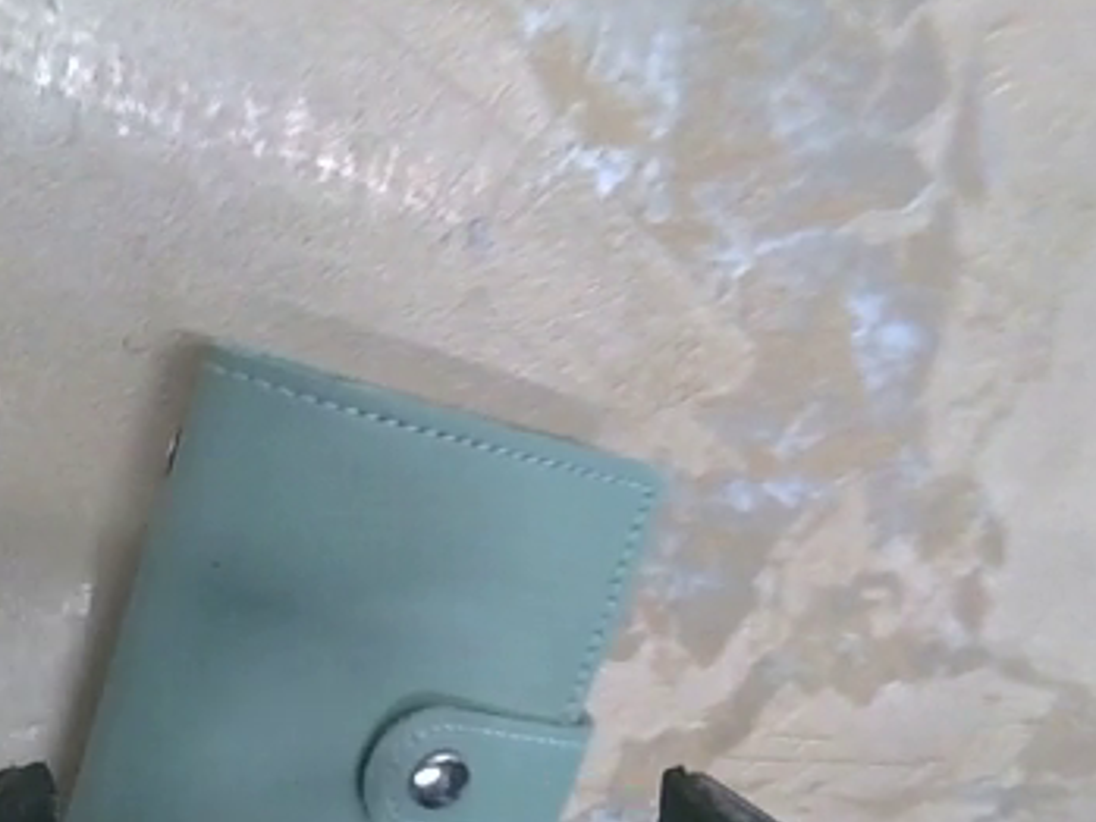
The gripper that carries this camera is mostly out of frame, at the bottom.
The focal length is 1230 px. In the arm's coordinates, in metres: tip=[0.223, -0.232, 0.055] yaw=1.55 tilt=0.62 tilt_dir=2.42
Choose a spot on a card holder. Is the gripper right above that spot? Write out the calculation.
Card holder: pixel (381, 585)
Where the gripper would land: (271, 698)
Offset right in the image ≈ 0.017 m
Offset up in the image ≈ 0.014 m
Image right, in the arm's axes = (cos(yaw), sin(yaw)) = (cos(1.55), sin(1.55)) = (0.021, 1.000)
Image up, in the arm's axes = (-sin(yaw), cos(yaw)) = (-1.000, 0.021)
Move = offset right · image right + offset up · image up = 0.017 · (0.021, 1.000) + 0.014 · (-1.000, 0.021) = (-0.014, 0.017) m
Target = tip + move = (0.223, -0.232) + (-0.014, 0.017) = (0.209, -0.215) m
Distance to move = √((-0.014)² + 0.017²) = 0.022 m
Lined up (within 0.02 m)? 0.022 ≥ 0.02, so no
